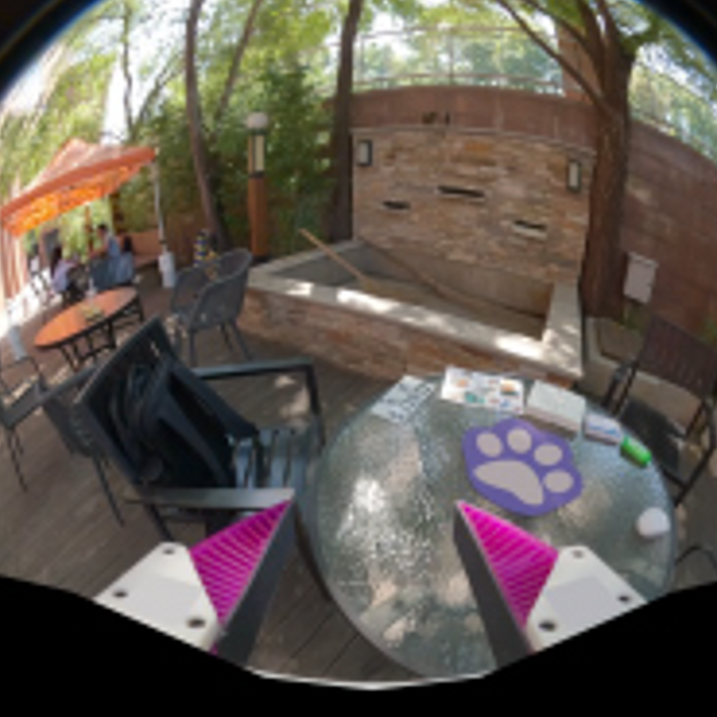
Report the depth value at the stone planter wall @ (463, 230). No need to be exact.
317 cm
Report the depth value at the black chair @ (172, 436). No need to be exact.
71 cm
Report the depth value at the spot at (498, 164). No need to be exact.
265 cm
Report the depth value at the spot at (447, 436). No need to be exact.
68 cm
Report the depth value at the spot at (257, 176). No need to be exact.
307 cm
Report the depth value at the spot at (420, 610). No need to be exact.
36 cm
